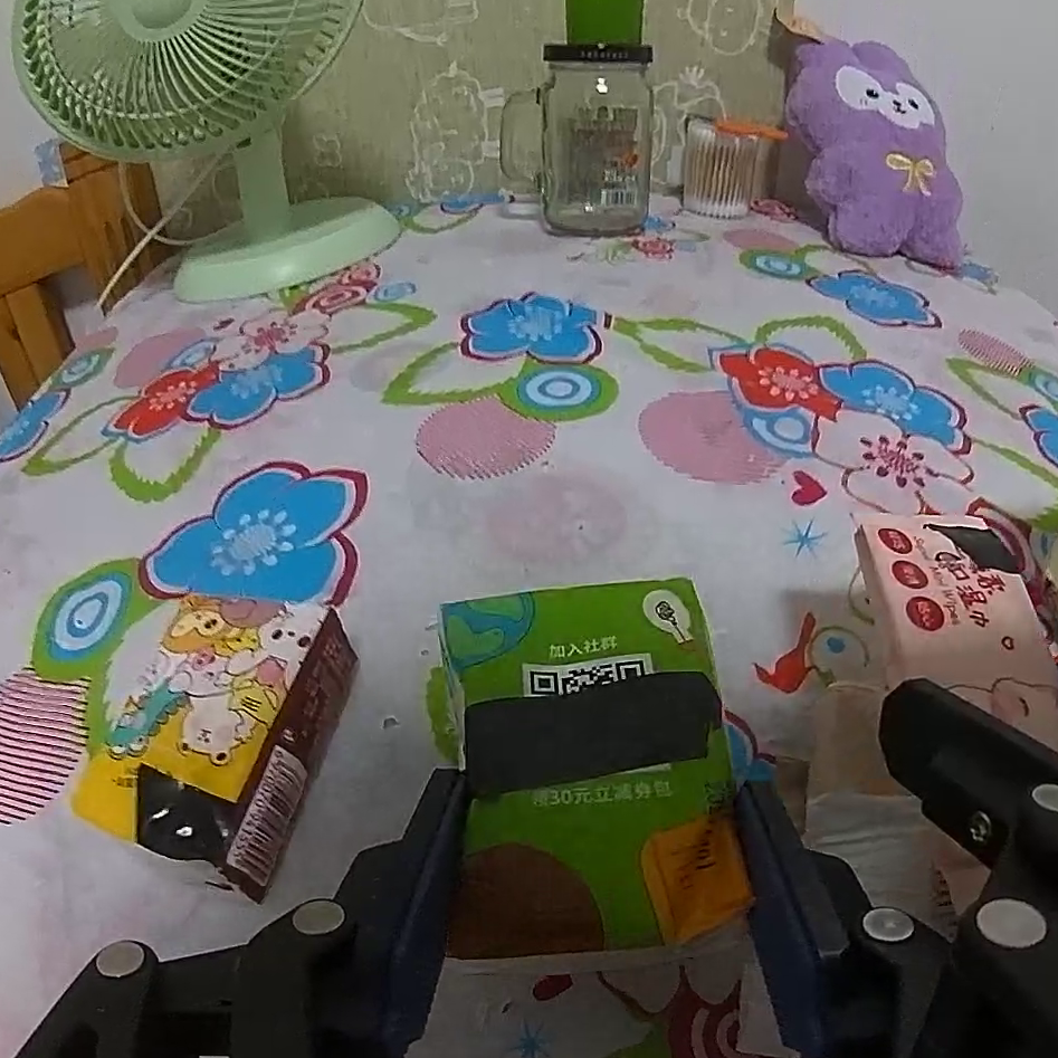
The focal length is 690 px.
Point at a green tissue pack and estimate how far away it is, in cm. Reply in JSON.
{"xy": [591, 760], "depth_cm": 11.0}
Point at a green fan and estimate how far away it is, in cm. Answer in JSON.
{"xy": [200, 89], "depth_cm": 23.9}
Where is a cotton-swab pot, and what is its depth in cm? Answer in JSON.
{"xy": [725, 168], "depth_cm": 43.7}
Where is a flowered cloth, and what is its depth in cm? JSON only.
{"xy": [591, 413], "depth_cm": 26.1}
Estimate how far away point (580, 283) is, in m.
0.354
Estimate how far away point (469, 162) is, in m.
0.478
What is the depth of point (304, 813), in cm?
14.9
